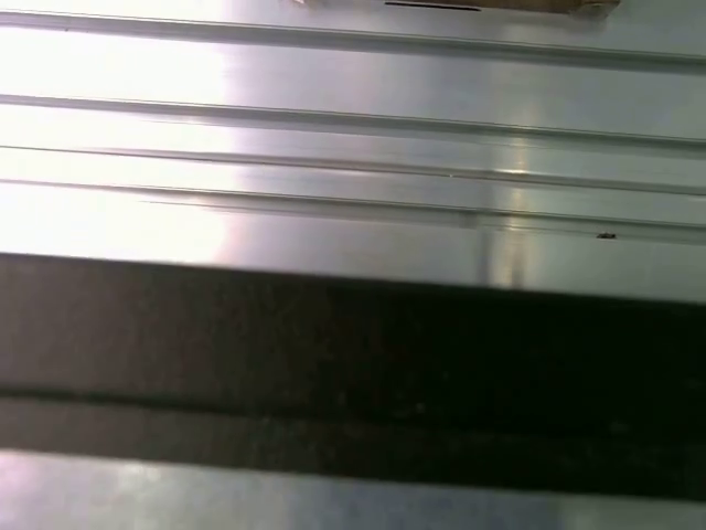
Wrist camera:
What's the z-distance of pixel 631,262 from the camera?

About 7.9 in.

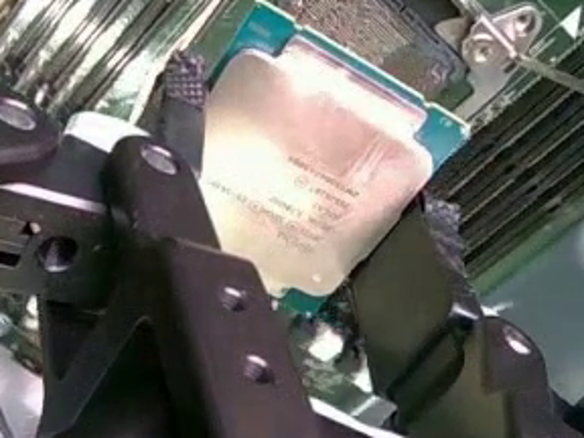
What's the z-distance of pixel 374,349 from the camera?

About 5.6 in.

